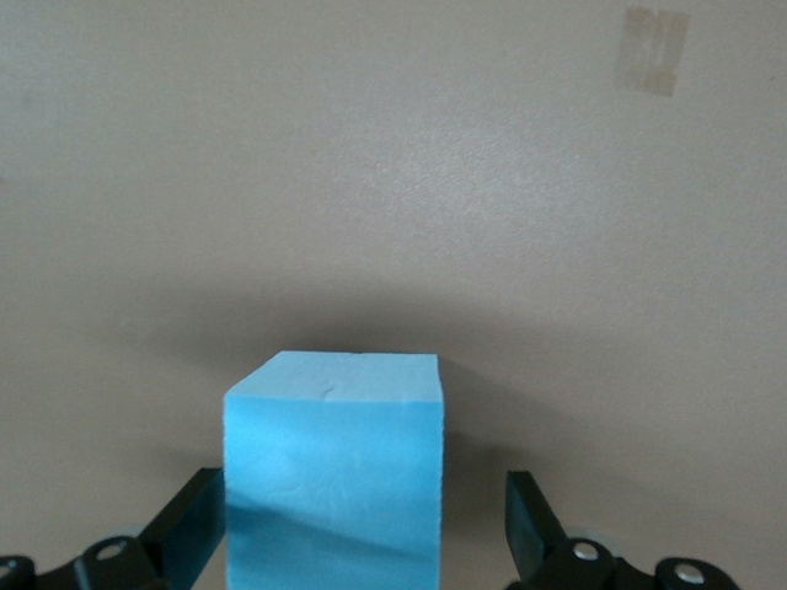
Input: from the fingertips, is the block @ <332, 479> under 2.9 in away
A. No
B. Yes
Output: B.
